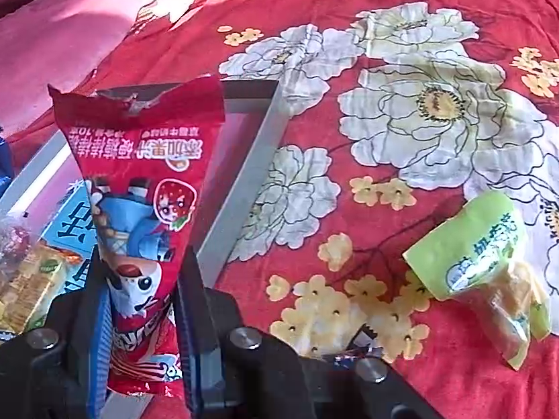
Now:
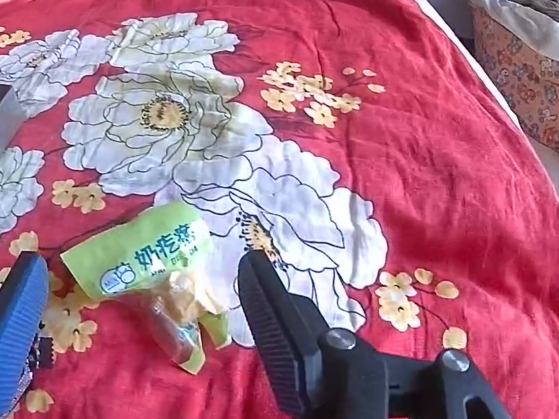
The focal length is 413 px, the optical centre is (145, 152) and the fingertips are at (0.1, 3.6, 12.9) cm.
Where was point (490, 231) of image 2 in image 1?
out of view
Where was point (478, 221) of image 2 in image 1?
out of view
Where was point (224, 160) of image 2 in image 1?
[516, 147]
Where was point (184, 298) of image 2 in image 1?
[521, 288]
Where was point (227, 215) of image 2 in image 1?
[532, 203]
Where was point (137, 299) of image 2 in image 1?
[474, 296]
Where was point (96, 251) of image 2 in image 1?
[436, 247]
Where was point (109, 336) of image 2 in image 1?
[441, 339]
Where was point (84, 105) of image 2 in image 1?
[354, 99]
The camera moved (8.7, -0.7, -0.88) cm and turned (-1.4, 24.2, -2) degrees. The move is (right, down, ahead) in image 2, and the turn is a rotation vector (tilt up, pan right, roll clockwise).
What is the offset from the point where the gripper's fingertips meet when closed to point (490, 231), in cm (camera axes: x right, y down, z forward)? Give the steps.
In image 1: out of view, so can't triangulate
Estimated depth ≈ 19.2 cm
Right of the camera ≈ 22.1 cm
Down from the camera ≈ 5.0 cm
Offset = (right, down, depth) - fingertips = (22.1, 5.0, 19.2) - (0.1, 3.6, 12.9) = (22.0, 1.4, 6.3) cm
Between the fingers? no
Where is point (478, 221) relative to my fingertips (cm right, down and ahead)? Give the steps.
In image 1: out of view, so can't triangulate
Estimated depth ≈ 19.8 cm
Right of the camera ≈ 21.4 cm
Down from the camera ≈ 4.4 cm
Offset = (right, down, depth) - fingertips = (21.4, 4.4, 19.8) - (0.1, 3.6, 12.9) = (21.3, 0.8, 6.9) cm
Between the fingers? no
